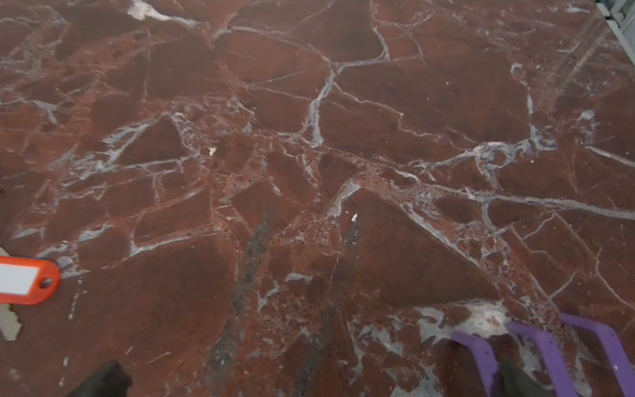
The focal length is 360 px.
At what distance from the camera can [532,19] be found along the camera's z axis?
1.129 ft

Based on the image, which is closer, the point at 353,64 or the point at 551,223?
the point at 551,223

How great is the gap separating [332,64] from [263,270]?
170 mm

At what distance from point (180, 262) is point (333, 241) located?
8.7 centimetres

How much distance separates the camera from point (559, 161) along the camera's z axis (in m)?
0.260

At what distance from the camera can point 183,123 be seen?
9.83 inches

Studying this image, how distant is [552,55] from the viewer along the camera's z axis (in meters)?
0.320

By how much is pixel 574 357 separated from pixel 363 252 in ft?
0.379

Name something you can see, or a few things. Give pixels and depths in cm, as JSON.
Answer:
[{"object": "key", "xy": [6, 321], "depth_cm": 17.9}, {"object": "red tag", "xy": [7, 279], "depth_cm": 18.7}]

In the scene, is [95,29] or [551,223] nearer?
[551,223]

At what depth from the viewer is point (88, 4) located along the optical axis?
306mm

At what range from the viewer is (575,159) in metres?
0.262

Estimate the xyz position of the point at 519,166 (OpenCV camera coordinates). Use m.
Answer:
(0.138, -0.022, 0.255)

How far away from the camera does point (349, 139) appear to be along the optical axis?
254 mm

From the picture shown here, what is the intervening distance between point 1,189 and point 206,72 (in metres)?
0.149

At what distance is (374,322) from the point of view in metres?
0.196

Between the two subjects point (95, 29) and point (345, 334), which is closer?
point (345, 334)

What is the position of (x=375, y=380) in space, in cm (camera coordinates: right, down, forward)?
(2.7, 8.1, 18.3)
